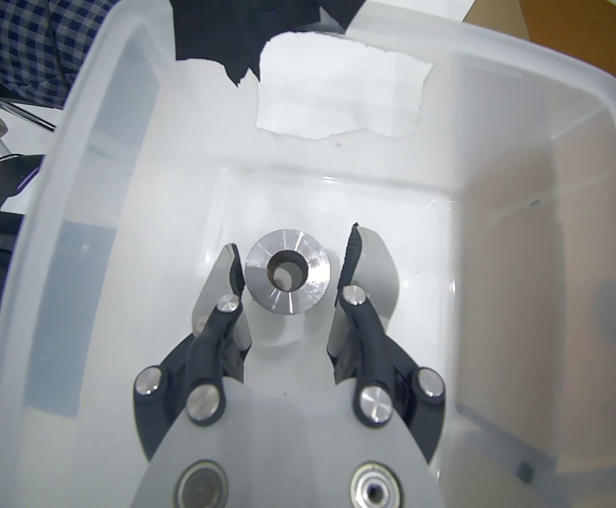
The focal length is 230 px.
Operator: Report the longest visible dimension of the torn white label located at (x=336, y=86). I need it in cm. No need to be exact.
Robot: 7
